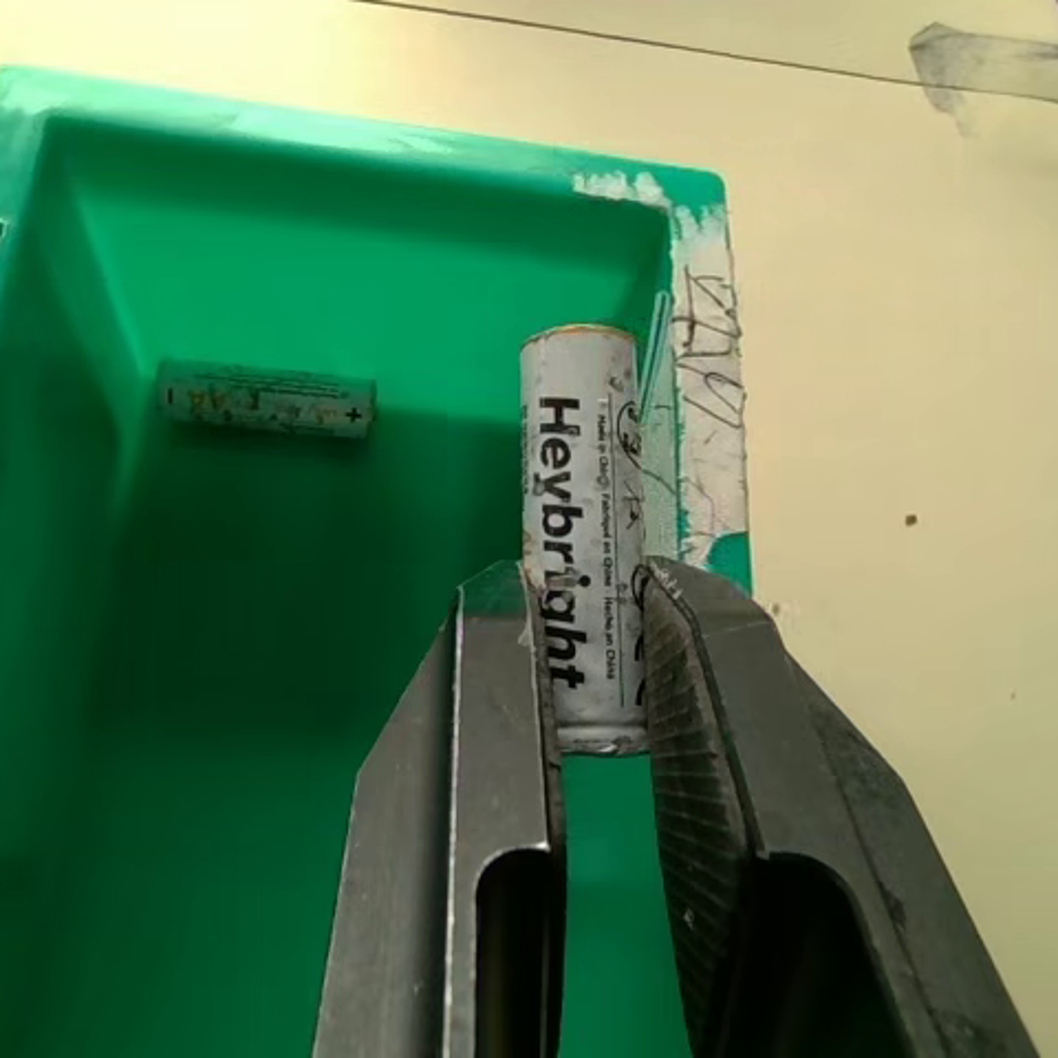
gripper opening for the slim silver battery at (583,468)	0.014 m
